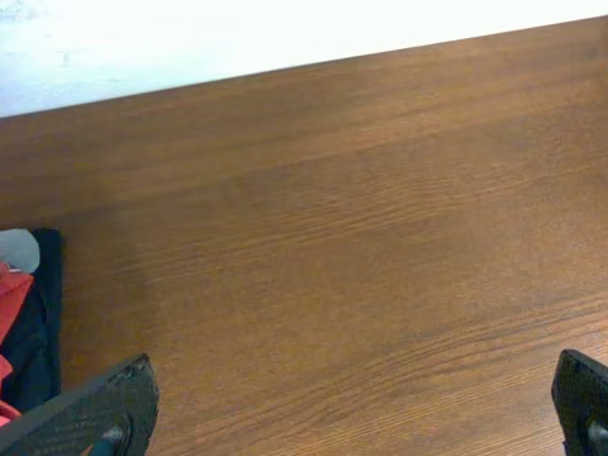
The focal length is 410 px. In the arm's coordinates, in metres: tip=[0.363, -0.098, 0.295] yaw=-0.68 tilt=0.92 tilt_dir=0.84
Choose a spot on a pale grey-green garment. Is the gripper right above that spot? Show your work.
Pale grey-green garment: at (9, 245)
Spot straight below the gripper: (334, 416)
Gap right in the picture ≈ -0.286 m
Gap up in the picture ≈ 0.129 m
Picture right, in the arm's axes = (cos(yaw), sin(yaw)) = (cos(-0.68), sin(-0.68)) = (0.778, -0.629)
Picture up, in the arm's axes = (-sin(yaw), cos(yaw)) = (0.629, 0.778)
Move = gap right × picture right + gap up × picture up = -0.286 × (0.778, -0.629) + 0.129 × (0.629, 0.778) = (-0.141, 0.280) m
New position = tip + move = (0.363, -0.098) + (-0.141, 0.280) = (0.222, 0.182) m
Length of the move = √((-0.141)² + 0.280²) = 0.313 m
Lined up (within 0.02 m)? 0.313 ≥ 0.02, so no
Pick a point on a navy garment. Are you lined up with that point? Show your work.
Navy garment: at (29, 348)
Spot straight below the gripper: (334, 416)
Gap right in the picture ≈ -0.257 m
Gap up in the picture ≈ 0.047 m
Picture right, in the arm's axes = (cos(yaw), sin(yaw)) = (cos(-0.68), sin(-0.68)) = (0.778, -0.629)
Picture up, in the arm's axes = (-sin(yaw), cos(yaw)) = (0.629, 0.778)
Move = gap right × picture right + gap up × picture up = -0.257 × (0.778, -0.629) + 0.047 × (0.629, 0.778) = (-0.170, 0.198) m
New position = tip + move = (0.363, -0.098) + (-0.170, 0.198) = (0.193, 0.100) m
Length of the move = √((-0.170)² + 0.198²) = 0.261 m
Lined up (within 0.02 m)? 0.261 ≥ 0.02, so no
